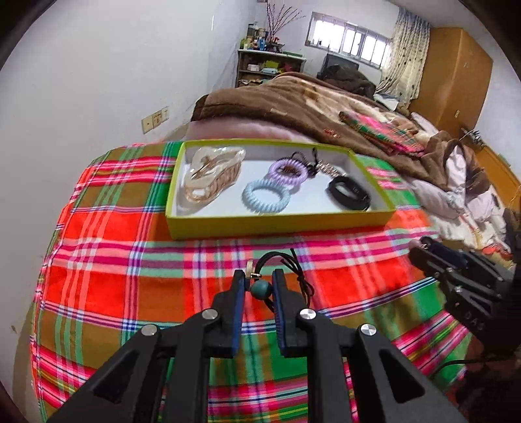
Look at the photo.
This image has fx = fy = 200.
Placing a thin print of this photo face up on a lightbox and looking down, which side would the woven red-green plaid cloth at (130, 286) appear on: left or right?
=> left
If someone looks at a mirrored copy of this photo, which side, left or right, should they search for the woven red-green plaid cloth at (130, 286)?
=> right
